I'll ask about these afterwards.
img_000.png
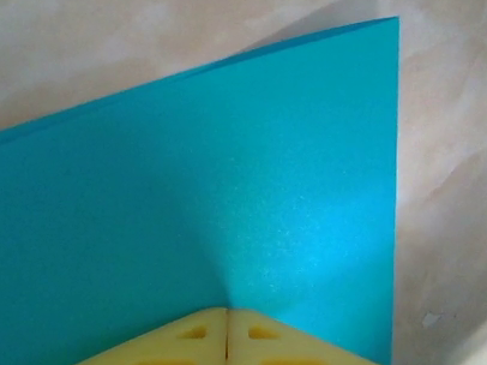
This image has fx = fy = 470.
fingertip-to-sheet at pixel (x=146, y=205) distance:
4 cm
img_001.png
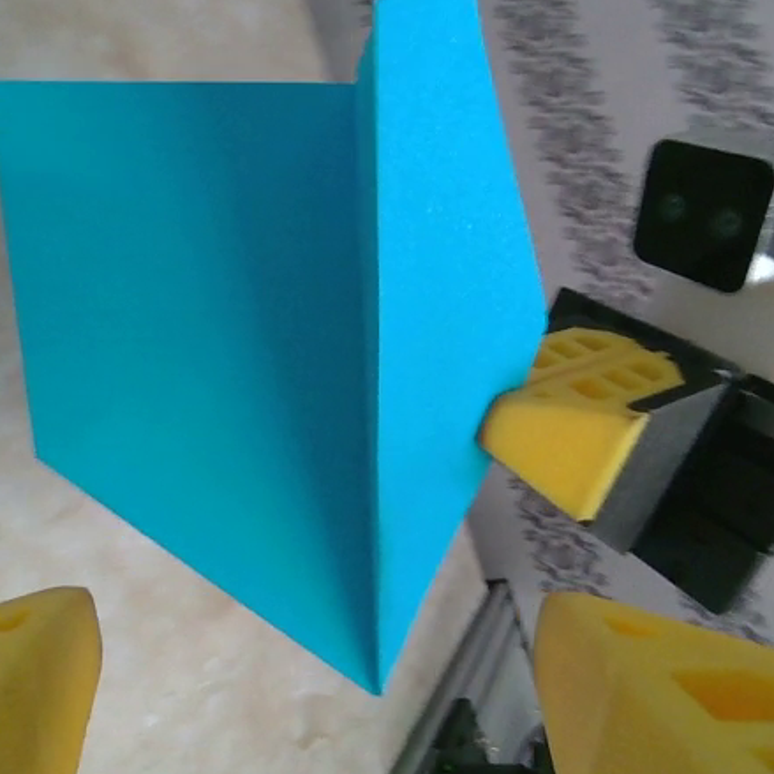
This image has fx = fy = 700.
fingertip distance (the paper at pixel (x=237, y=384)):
9 cm
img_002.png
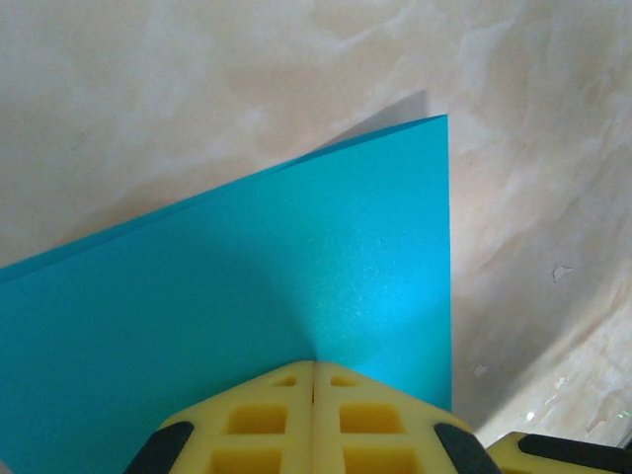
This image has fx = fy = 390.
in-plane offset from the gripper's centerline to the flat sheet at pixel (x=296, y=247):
0 cm left and 4 cm up
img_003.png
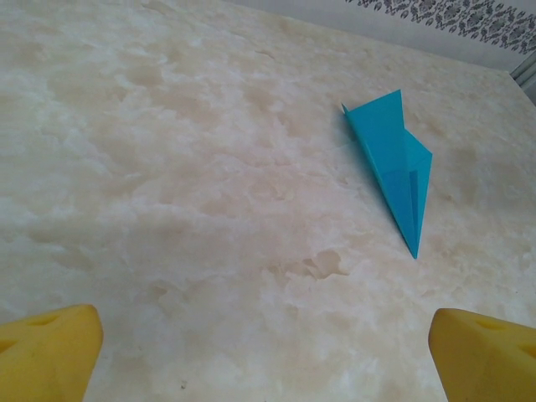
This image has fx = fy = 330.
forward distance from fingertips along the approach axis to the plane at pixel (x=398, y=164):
28 cm
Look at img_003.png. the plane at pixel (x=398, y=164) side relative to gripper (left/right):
Right
